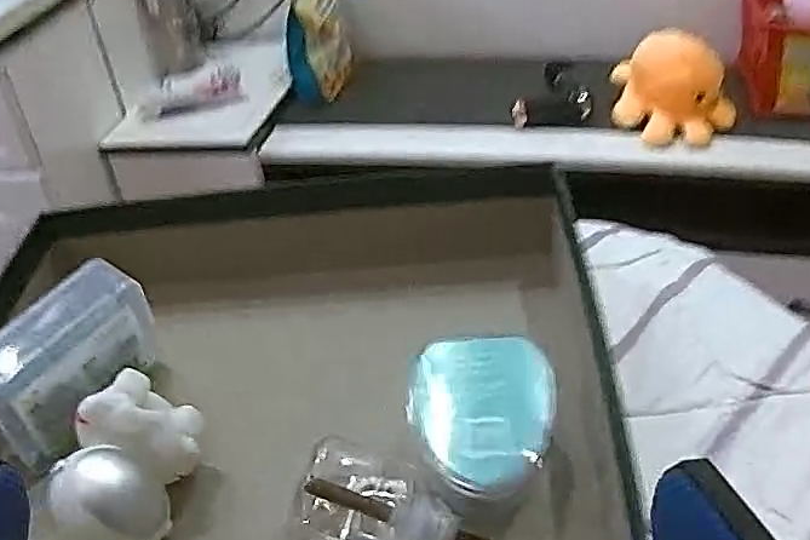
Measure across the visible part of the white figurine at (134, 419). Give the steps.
True span ≈ 5.0 cm
Edge pixels: (84, 397), (200, 449)
Span in pixels = √((200 - 84)² + (449 - 397)²) = 127 px
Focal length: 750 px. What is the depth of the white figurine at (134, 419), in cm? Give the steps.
Distance from the camera = focal length × true span / span in pixels = 750 × 5.0 / 127 = 29.5 cm
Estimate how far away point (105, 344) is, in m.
0.322
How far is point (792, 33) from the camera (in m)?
0.957
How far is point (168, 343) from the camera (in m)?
0.375
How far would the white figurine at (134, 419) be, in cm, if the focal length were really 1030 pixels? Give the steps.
Distance from the camera = focal length × true span / span in pixels = 1030 × 5.0 / 127 = 40.6 cm
